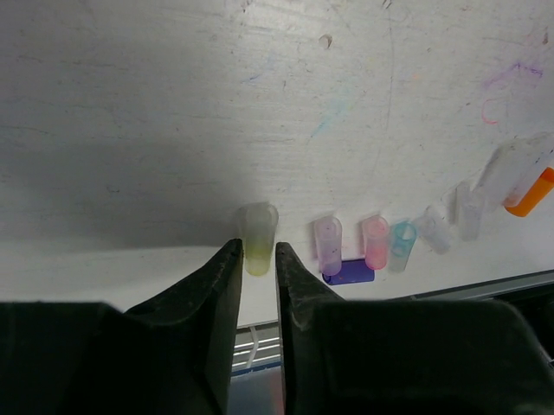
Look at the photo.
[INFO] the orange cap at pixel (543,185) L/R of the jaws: right
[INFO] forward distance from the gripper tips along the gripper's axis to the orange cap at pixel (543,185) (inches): 1.7
